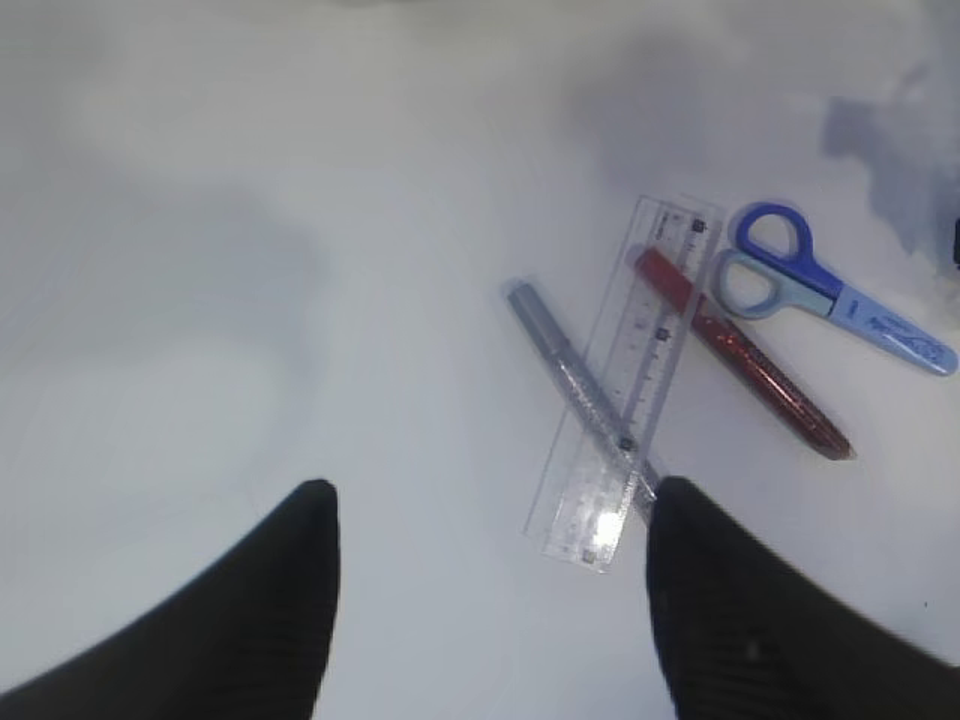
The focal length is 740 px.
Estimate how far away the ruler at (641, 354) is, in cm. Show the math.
Real span ≈ 17.0 cm
Opposite edges: (572, 561), (693, 200)
Span in the image = sqrt((693 - 572)^2 + (561 - 200)^2) = 381 px
Depth = focal length * real span / span in the image = 740 * 17.0 / 381 = 33.0 cm
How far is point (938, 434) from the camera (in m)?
0.346
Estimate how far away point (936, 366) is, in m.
0.342
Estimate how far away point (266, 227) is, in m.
0.314
